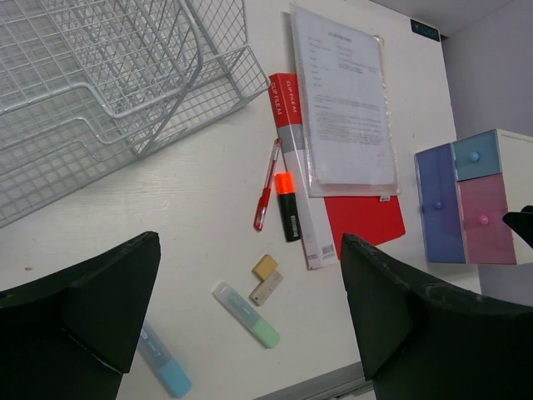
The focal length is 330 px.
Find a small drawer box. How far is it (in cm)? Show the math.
Position in the image: (463, 207)
Opposite edges: (474, 136), (474, 262)
Apparent span = 262 − 136 = 126 px
Physical span ≈ 22.6 cm
Distance from the camera = focal length × physical span / apparent span = 330 × 22.6 / 126 = 59.2 cm
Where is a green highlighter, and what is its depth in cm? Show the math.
Position in the image: (237, 306)
Opposite edges: (217, 285), (276, 344)
Apparent span = √((276 − 217)² + (344 − 285)²) = 83 px
Physical span ≈ 11.8 cm
Distance from the camera = focal length × physical span / apparent span = 330 × 11.8 / 83 = 46.9 cm
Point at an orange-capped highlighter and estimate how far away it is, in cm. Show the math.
Position in the image: (284, 179)
Opposite edges: (283, 172), (293, 241)
Apparent span = √((293 − 283)² + (241 − 172)²) = 70 px
Physical span ≈ 10.5 cm
Distance from the camera = focal length × physical span / apparent span = 330 × 10.5 / 70 = 49.5 cm
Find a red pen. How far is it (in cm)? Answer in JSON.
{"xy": [263, 200], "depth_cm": 48.6}
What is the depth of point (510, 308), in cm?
6.1
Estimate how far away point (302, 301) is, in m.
0.50
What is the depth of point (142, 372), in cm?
38.2
